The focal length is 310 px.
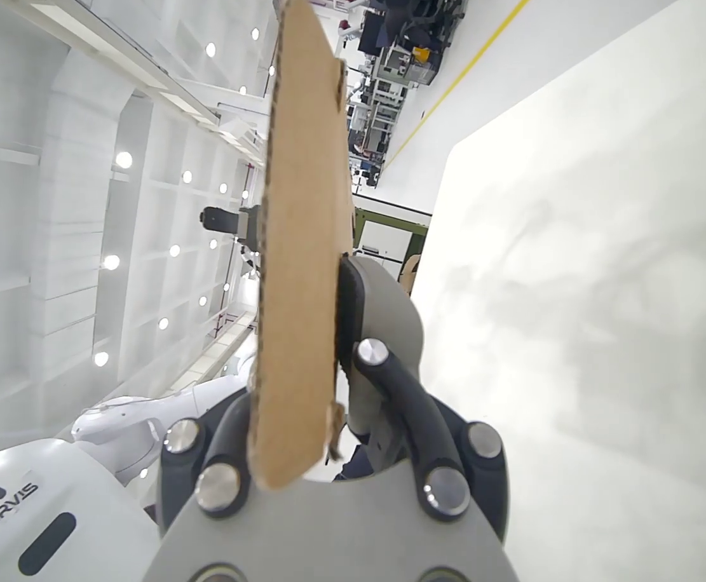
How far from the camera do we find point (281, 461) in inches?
2.52

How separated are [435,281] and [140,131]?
518.9cm

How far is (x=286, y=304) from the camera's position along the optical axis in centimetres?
6.6

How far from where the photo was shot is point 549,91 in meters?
0.357

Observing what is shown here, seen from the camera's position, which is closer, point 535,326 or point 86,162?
point 535,326

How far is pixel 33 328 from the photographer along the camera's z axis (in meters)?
3.407

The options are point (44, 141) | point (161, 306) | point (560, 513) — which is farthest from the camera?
point (161, 306)

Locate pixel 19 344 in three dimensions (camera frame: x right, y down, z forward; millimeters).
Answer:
(-4039, 655, 3308)

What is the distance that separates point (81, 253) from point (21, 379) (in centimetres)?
171.4

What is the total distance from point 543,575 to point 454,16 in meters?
3.812

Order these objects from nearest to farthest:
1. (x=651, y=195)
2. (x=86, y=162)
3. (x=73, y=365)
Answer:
(x=651, y=195) < (x=86, y=162) < (x=73, y=365)

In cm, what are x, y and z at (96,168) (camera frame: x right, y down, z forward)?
(-332.0, -157.5, 359.7)

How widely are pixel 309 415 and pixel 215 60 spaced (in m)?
6.435

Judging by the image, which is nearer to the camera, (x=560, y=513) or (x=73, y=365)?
(x=560, y=513)

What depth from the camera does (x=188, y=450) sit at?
0.067 metres

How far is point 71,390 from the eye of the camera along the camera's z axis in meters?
3.998

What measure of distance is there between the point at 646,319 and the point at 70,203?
4.996 meters

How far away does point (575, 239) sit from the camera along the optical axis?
11.04 inches

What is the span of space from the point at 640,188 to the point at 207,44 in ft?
20.337

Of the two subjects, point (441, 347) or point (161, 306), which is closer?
point (441, 347)

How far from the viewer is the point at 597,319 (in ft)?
0.793

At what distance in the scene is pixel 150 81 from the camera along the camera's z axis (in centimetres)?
345.0

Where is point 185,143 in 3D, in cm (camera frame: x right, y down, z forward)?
(-288.1, -251.6, 487.6)
